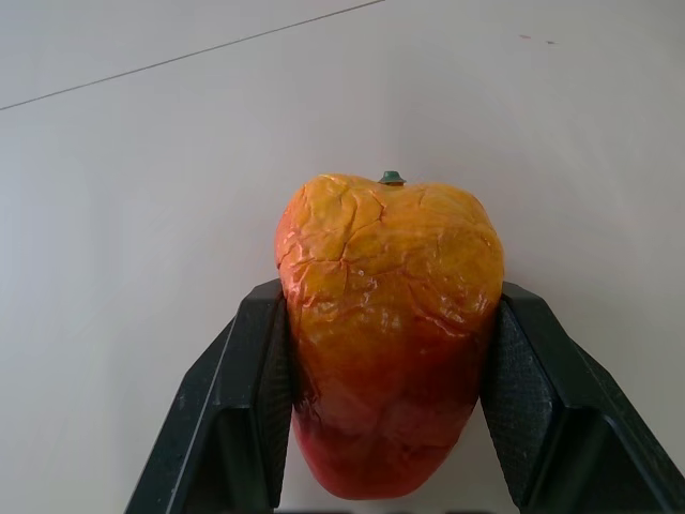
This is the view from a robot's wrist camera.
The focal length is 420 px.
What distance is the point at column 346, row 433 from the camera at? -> About 0.080 meters
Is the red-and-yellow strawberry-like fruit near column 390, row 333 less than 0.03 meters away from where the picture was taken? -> No
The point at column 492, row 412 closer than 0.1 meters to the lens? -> Yes
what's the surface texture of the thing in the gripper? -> wrinkled and creased, slightly shiny
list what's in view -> red-orange fruit-like object, black gripper fingers, pale surface
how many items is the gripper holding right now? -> It's holding one item.
